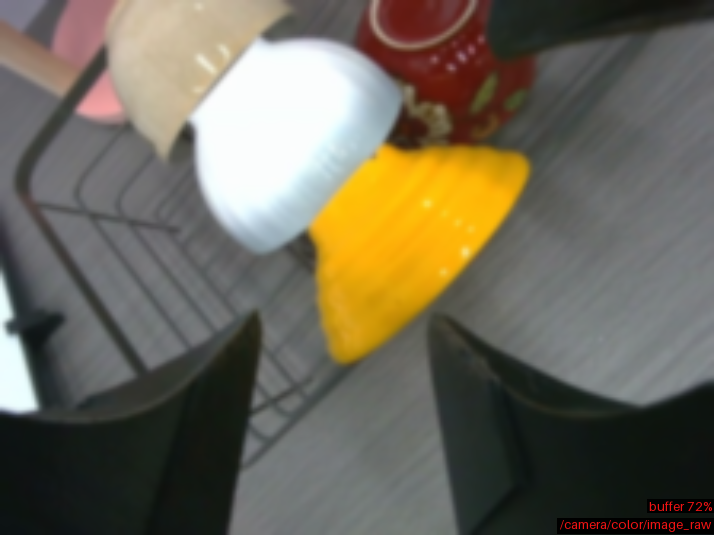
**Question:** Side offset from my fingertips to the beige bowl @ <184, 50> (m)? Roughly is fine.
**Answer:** left by 0.08

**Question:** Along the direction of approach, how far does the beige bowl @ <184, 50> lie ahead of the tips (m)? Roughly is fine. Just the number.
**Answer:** 0.13

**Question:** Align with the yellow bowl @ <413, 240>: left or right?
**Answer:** right

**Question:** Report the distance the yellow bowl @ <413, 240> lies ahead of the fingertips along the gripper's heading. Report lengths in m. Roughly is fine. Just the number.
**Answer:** 0.03

